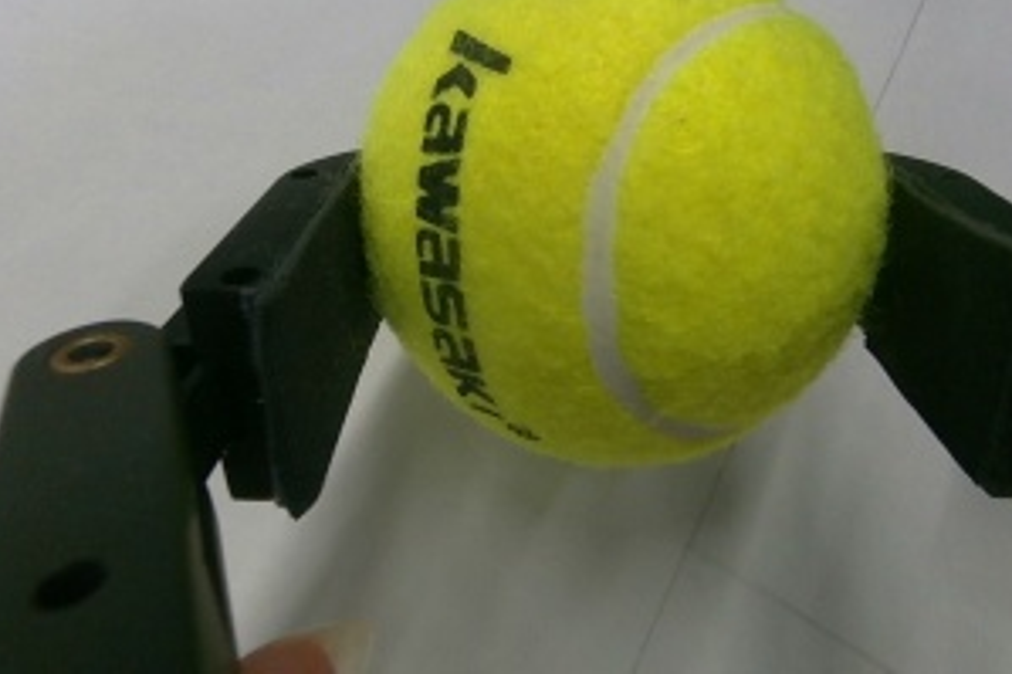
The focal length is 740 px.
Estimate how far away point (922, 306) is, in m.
0.088
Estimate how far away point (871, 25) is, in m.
0.205
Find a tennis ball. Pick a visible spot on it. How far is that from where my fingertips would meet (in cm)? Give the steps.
Where the fingertips would meet: pixel (600, 235), depth ~ 10.8 cm
Tennis ball: pixel (624, 174), depth ~ 6.4 cm
Ahead = object depth - fingertip depth = 6.4 - 10.8 = -4.4 cm
Right of the fingertips ~ 0.0 cm
Down from the fingertips ~ -0.3 cm
Distance = sqrt(ahead**2 + right**2 + down**2) = sqrt((-4.4)**2 + 0.0**2 + (-0.3)**2) = 4.4 cm
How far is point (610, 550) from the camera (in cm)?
12.3
